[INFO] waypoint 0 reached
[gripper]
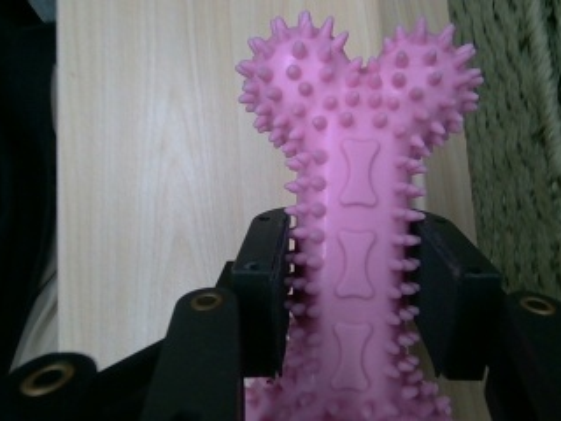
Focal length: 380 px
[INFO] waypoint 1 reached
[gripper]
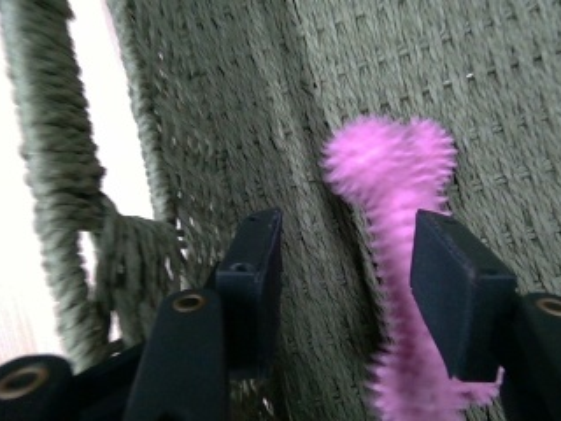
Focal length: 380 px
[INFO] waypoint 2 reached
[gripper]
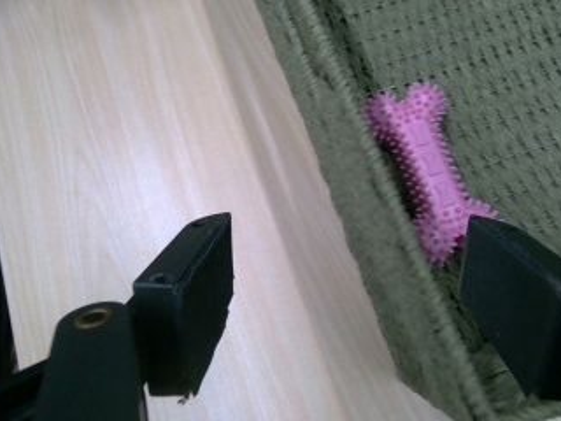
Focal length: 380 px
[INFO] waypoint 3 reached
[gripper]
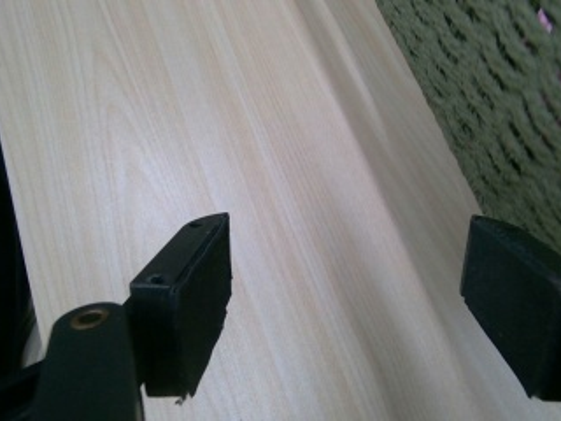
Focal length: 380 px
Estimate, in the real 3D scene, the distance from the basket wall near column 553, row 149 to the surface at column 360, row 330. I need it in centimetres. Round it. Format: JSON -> {"value_cm": 11}
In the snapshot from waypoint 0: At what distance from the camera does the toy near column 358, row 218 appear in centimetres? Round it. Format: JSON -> {"value_cm": 8}
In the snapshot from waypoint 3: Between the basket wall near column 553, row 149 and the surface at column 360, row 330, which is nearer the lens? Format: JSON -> {"value": "basket wall near column 553, row 149"}
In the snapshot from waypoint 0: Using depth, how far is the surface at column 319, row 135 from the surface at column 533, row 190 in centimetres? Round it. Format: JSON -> {"value_cm": 12}
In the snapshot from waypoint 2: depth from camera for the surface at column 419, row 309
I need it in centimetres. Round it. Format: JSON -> {"value_cm": 14}
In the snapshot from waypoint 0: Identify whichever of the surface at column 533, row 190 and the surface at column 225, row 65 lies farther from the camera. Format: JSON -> {"value": "surface at column 225, row 65"}
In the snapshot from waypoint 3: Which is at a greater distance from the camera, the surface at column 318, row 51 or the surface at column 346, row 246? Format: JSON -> {"value": "surface at column 318, row 51"}
